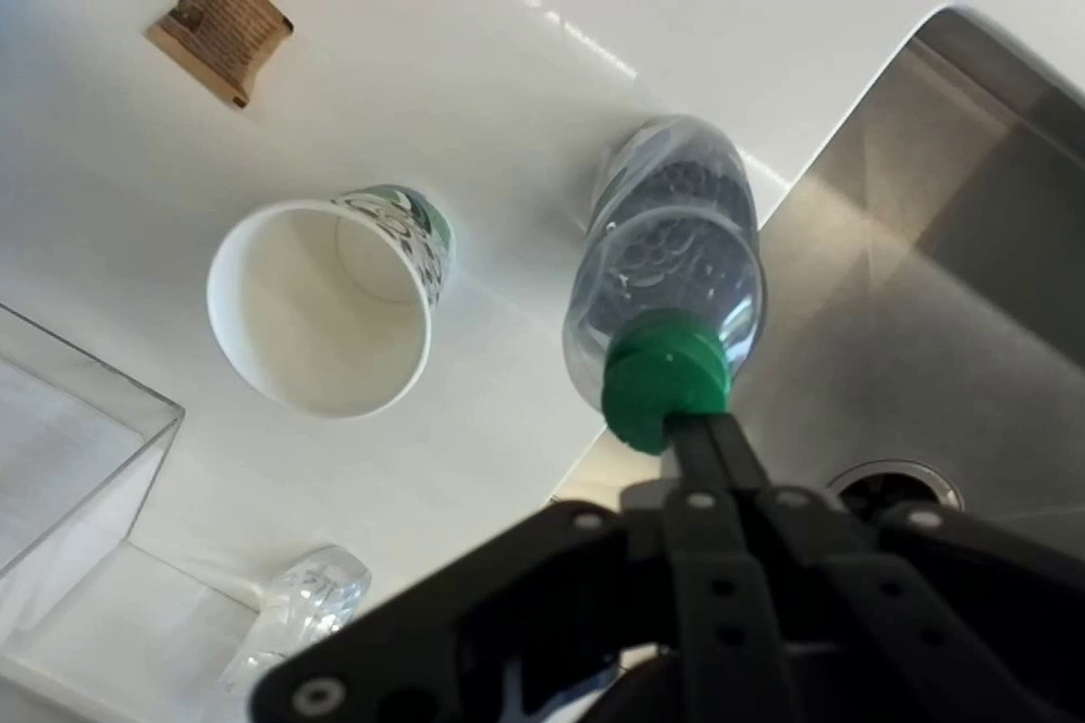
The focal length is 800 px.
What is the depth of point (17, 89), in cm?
39.4
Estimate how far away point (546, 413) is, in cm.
44.4
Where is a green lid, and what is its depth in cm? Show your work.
Location: (665, 374)
Edge pixels: (603, 414), (720, 340)
Apparent size = √((720 − 603)² + (414 − 340)²) = 138 px
Actual size ≈ 3.3 cm
Depth = focal length × actual size ÷ apparent size = 800 × 3.3 ÷ 138 = 19.1 cm
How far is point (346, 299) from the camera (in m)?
0.40
